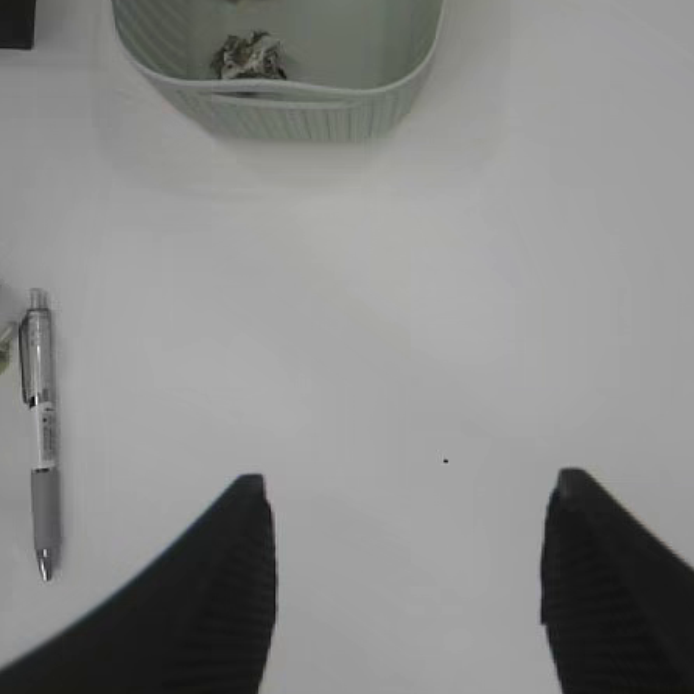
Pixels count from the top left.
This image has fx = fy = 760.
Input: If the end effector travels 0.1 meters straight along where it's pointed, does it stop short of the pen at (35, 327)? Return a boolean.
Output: true
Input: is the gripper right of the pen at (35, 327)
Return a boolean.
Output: true
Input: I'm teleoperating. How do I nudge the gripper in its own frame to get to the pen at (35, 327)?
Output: left by 0.191 meters, then down by 0.091 meters, then forward by 0.275 meters
